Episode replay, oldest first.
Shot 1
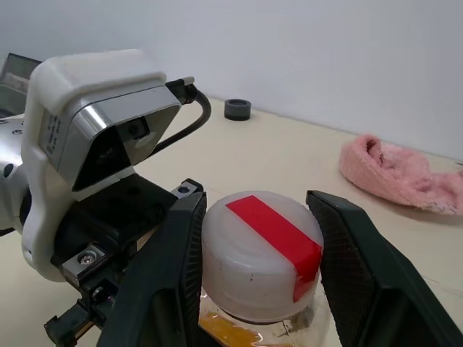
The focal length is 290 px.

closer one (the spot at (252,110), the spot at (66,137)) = The spot at (66,137)
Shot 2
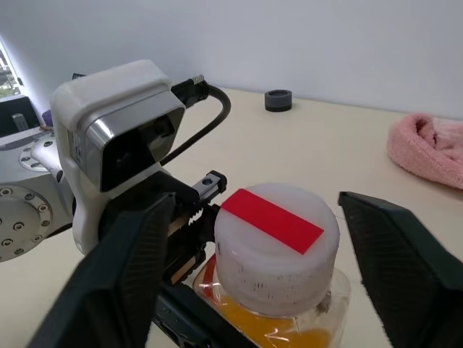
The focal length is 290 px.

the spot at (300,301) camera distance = 98 millimetres
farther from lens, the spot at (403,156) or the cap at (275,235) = The spot at (403,156)
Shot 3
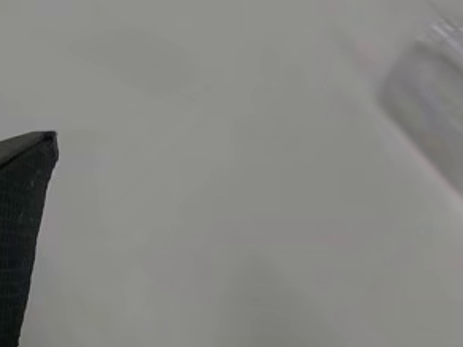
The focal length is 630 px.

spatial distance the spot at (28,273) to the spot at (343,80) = 175 millimetres
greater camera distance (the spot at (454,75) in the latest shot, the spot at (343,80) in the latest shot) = The spot at (454,75) in the latest shot
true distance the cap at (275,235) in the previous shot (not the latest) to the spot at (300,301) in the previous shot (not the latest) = 24 millimetres
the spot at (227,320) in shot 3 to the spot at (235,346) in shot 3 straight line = 6 millimetres
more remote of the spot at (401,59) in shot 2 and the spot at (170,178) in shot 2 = The spot at (401,59) in shot 2
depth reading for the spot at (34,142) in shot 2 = 199 millimetres
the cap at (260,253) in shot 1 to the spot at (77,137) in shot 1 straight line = 70 millimetres
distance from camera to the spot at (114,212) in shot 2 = 148 millimetres
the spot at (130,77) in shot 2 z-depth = 119 millimetres
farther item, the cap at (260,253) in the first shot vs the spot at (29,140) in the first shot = The spot at (29,140) in the first shot
